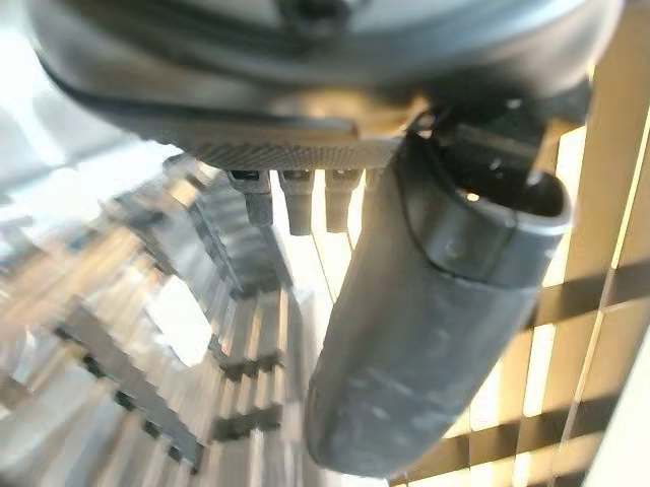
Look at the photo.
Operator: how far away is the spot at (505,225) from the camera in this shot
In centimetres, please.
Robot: 4.7 cm
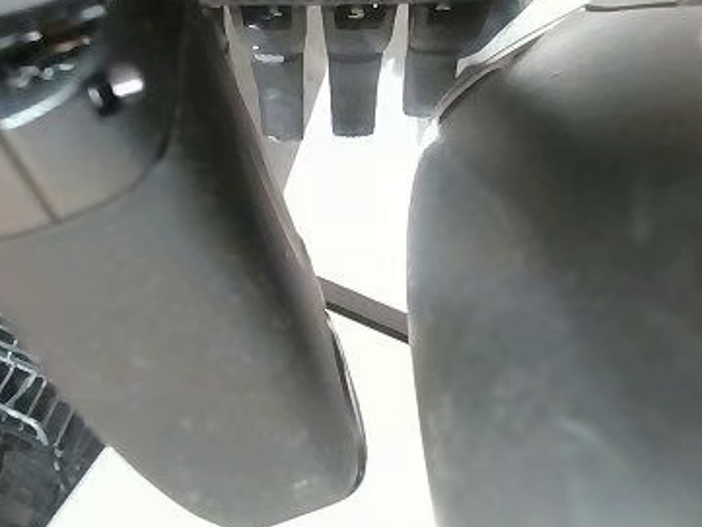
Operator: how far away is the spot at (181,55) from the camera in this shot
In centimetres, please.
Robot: 5.5 cm
